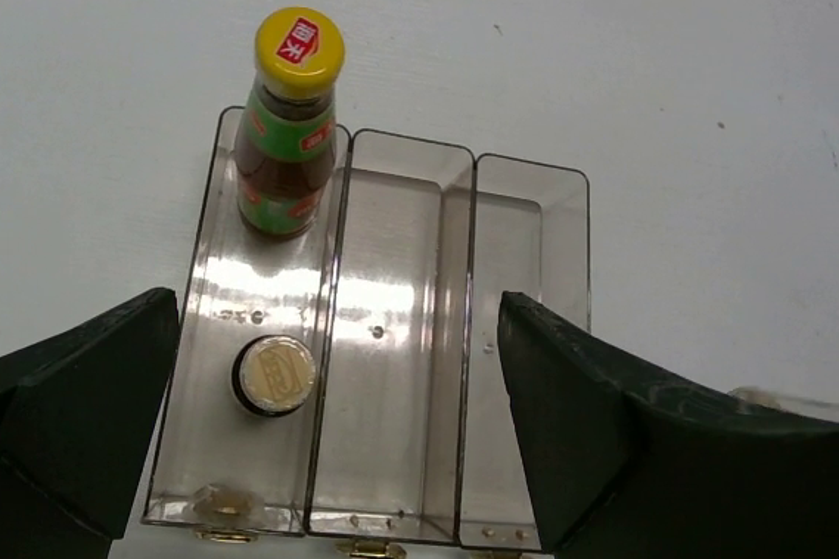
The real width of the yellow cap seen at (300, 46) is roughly 0.032 m.
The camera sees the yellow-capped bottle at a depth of 0.241 m.
